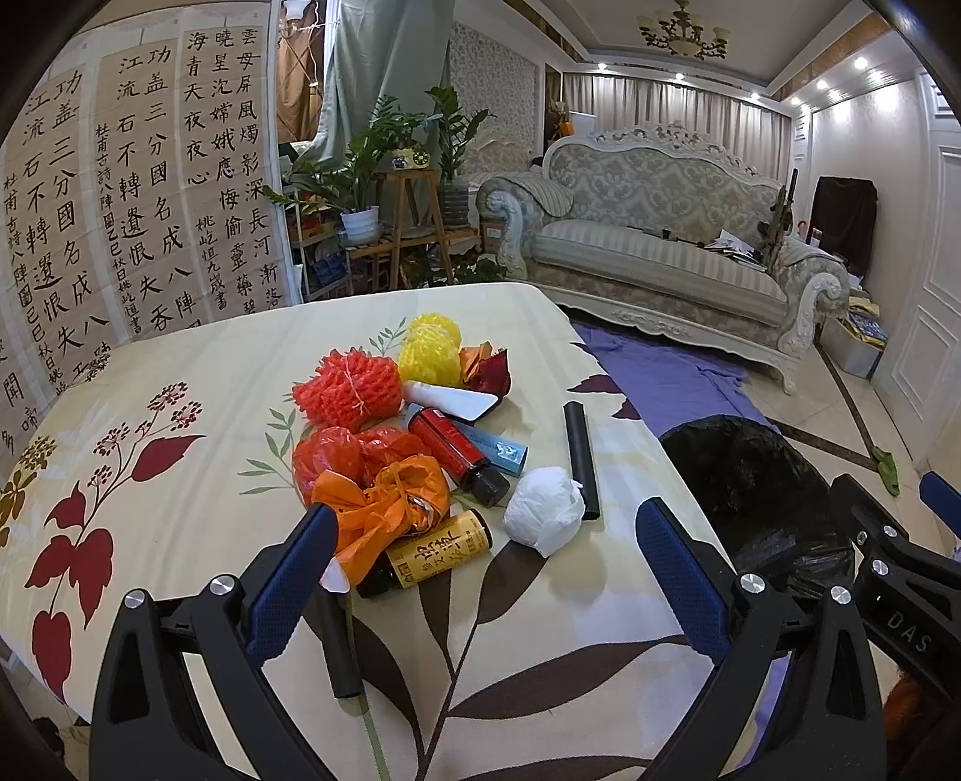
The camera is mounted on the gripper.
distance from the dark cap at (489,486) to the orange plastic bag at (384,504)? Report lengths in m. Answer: approximately 0.064 m
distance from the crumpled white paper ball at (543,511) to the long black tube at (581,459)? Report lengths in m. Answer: approximately 0.065 m
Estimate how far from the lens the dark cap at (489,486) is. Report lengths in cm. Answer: approximately 20.0 cm
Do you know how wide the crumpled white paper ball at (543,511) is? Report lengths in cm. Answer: approximately 3.8 cm
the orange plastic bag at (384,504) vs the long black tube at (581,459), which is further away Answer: the long black tube
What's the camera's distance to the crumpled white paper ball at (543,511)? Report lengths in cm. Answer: approximately 17.1 cm
